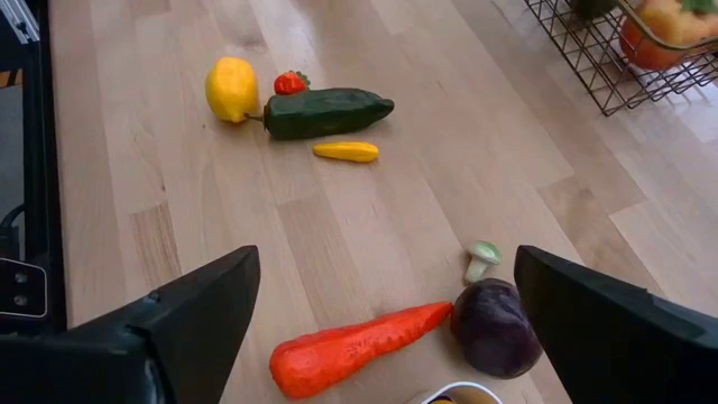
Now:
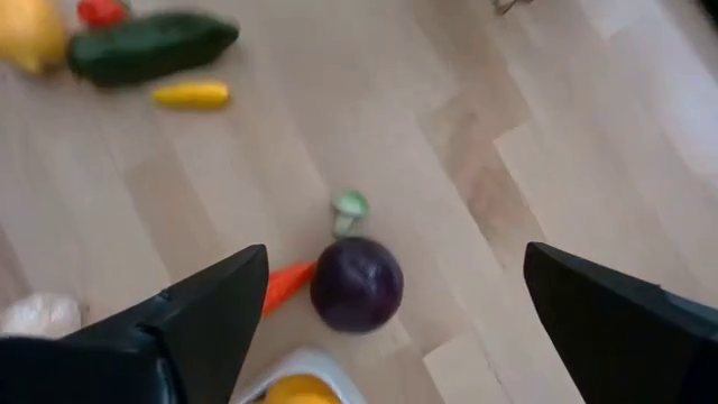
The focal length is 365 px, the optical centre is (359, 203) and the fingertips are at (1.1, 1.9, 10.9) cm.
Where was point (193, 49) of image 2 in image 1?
[357, 116]
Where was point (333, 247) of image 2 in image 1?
[473, 287]
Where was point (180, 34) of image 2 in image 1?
[350, 103]
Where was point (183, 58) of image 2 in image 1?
[346, 123]
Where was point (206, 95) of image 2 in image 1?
[360, 153]
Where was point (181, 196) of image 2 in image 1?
[327, 234]
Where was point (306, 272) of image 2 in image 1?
[443, 310]
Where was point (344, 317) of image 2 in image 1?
[486, 355]
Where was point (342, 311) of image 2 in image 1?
[484, 347]
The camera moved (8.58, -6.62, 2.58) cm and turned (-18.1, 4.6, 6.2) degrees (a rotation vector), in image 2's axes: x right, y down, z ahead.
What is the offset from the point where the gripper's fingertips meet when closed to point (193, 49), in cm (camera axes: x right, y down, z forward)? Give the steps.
Same point in image 1: (357, 116)
Lens distortion: small
With the camera's turn undone = (357, 116) rotated by (18.1, -4.6, -6.2) degrees = (307, -19)
Parallax in x = 307 - 193 = 114 px
Pixels from centre = 307 - 359 = -52 px
Depth = (focal length * move right - pixels from centre * move ahead) / parallax = (365 * 8.58 - (-52) * 2.58) / 114 = (3131.7 - (-134.16)) / 114 = 3265.86 / 114 = 28.6 cm
Right of the camera = (x - centre x) * depth / focal length = (193 - 359) * 28.6 / 365 = -13.0 cm
Down from the camera = (y - centre y) * depth / focal length = (49 - 203) * 28.6 / 365 = -12.1 cm
Offset = (right, down, depth) - fingertips = (-13.0, -12.1, 28.6) - (1.1, 1.9, 10.9) = (-14.1, -14.0, 17.7) cm
Between the fingers? no
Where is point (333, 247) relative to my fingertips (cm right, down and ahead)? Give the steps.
Same point in image 1: (473, 287)
Lens distortion: small
With the camera's turn undone = (473, 287) rotated by (18.1, -4.6, -6.2) degrees = (442, 159)
Parallax in x = 442 - 333 = 109 px
Pixels from centre = 442 - 359 = 83 px
Depth = (focal length * move right - pixels from centre * move ahead) / parallax = (365 * 8.58 - 83 * 2.58) / 109 = (3131.7 - 214.14) / 109 = 2917.56 / 109 = 26.8 cm
Right of the camera = (x - centre x) * depth / focal length = (333 - 359) * 26.8 / 365 = -1.9 cm
Down from the camera = (y - centre y) * depth / focal length = (247 - 203) * 26.8 / 365 = 3.2 cm
Offset = (right, down, depth) - fingertips = (-1.9, 3.2, 26.8) - (1.1, 1.9, 10.9) = (-3.0, 1.3, 15.9) cm
Between the fingers? no
